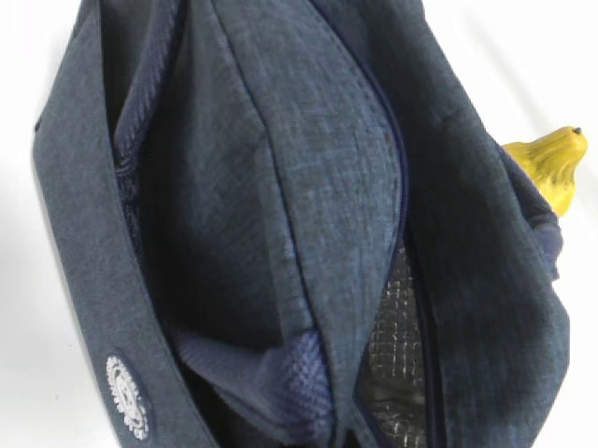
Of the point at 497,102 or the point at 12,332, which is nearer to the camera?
the point at 12,332

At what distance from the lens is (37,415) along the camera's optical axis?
22.7cm

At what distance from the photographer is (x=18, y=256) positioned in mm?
240

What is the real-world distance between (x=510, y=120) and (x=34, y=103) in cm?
36.8

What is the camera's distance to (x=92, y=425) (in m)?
0.234

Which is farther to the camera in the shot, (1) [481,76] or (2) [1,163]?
(1) [481,76]

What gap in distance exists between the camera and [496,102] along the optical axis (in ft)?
1.342

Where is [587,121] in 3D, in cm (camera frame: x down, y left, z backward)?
(-8.5, -28.0, -45.0)

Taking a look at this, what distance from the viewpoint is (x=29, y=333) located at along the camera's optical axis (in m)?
0.233

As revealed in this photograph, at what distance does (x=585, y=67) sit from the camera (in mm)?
473

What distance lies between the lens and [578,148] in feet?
0.840

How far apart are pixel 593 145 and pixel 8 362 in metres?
0.497

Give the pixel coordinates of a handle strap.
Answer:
(300, 372)

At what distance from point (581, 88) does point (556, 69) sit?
3.5 cm

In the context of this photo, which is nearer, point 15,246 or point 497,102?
point 15,246

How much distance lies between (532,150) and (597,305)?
20.2 cm

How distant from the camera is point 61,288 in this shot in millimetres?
243

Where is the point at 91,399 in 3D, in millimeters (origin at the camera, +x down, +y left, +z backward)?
(97, 106, -237)
